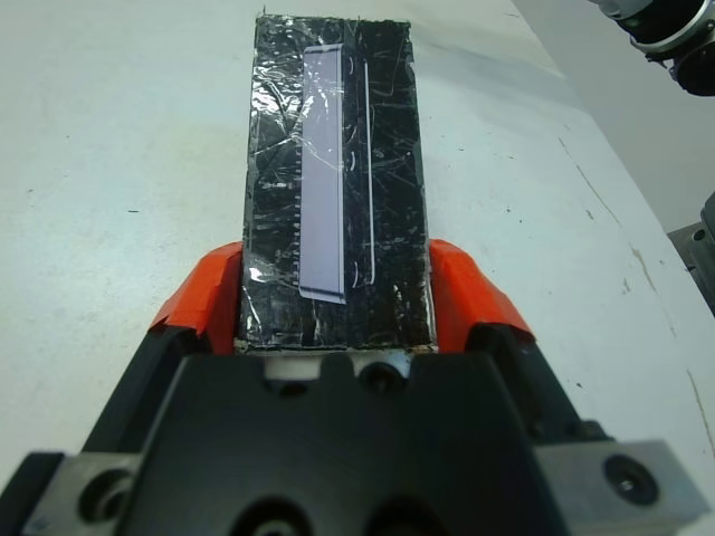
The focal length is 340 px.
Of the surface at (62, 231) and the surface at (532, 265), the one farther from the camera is the surface at (532, 265).
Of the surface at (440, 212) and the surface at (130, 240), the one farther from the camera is the surface at (440, 212).
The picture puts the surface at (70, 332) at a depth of 11.0 cm.
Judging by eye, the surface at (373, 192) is 11.8 cm from the camera.
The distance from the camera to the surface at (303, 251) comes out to 11.0 cm.
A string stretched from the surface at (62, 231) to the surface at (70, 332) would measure 4.5 cm.
